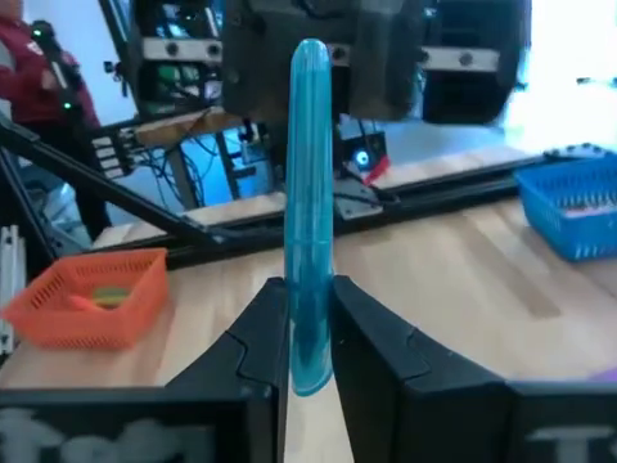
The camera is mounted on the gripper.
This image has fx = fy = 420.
Any idea how wide the blue marker at 307,226 is? Round it. Approx. 1 cm.
The blue marker at 307,226 length? Round it. Approx. 9 cm.
What's the distance from my viewpoint to the blue marker at 307,226? Round it. Approx. 10 cm.
